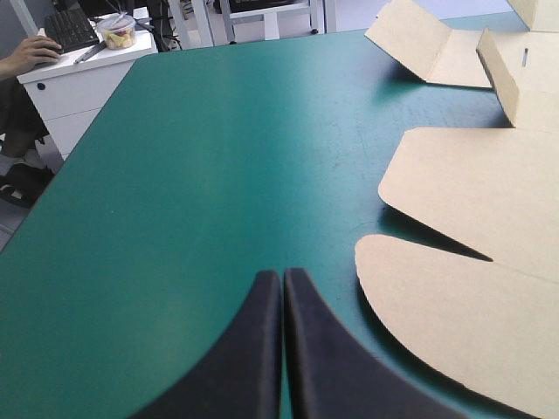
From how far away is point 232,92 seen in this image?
0.612m

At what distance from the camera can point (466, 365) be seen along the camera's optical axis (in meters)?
0.267

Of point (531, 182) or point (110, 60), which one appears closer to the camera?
point (531, 182)

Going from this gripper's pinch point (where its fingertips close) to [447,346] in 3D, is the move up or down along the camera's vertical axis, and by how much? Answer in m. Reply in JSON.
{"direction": "down", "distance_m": 0.070}

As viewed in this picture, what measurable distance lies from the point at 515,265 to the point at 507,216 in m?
0.055

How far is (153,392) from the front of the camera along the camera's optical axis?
28.2 centimetres

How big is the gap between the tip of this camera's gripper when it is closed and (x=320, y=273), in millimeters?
222

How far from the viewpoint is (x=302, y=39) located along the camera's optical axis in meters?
0.731

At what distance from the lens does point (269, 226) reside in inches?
15.24

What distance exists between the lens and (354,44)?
0.686 m

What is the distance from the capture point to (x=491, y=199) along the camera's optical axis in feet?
1.237

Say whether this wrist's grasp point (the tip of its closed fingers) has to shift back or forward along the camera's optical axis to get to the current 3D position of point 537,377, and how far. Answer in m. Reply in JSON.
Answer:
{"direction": "forward", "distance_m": 0.136}

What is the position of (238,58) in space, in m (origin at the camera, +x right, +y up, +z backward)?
(-0.062, 0.213, -0.708)

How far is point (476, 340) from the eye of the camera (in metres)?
0.278

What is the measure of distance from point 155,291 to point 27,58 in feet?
4.207

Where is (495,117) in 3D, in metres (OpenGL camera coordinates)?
(0.240, 0.078, -0.477)

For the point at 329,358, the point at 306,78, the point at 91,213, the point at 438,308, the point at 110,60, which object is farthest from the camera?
the point at 110,60

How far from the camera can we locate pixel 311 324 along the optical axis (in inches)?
3.41

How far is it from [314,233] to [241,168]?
12.9 cm

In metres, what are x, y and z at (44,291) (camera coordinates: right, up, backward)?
(-0.193, -0.086, -0.364)

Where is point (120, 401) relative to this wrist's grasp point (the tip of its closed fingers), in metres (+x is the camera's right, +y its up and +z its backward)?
(-0.101, -0.106, -0.160)

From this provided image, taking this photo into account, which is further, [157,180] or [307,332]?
[157,180]

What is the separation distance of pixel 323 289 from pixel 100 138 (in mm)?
375

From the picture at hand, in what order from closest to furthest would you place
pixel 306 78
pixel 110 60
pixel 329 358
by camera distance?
pixel 329 358, pixel 306 78, pixel 110 60

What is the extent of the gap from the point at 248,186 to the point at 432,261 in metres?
0.190

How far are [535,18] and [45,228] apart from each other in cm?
71.4

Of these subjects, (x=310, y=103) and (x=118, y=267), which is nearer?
(x=118, y=267)
